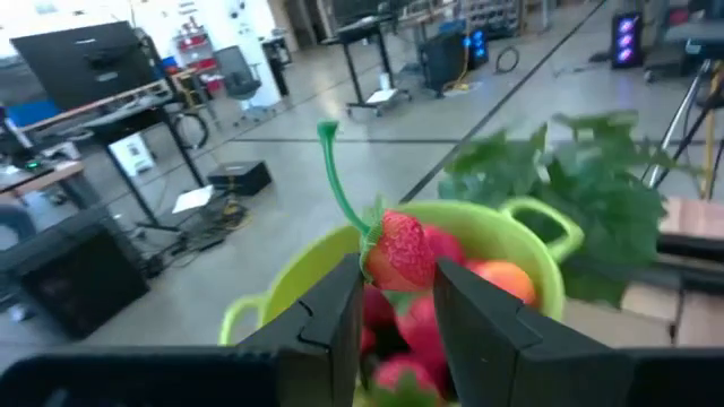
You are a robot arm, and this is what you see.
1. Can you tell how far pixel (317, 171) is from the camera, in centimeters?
333.3
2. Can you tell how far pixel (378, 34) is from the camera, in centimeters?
391.6
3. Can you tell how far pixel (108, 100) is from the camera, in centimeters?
229.2
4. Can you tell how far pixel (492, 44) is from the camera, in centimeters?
503.8
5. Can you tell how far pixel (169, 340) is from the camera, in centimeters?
196.9
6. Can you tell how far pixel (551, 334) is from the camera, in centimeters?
6.2
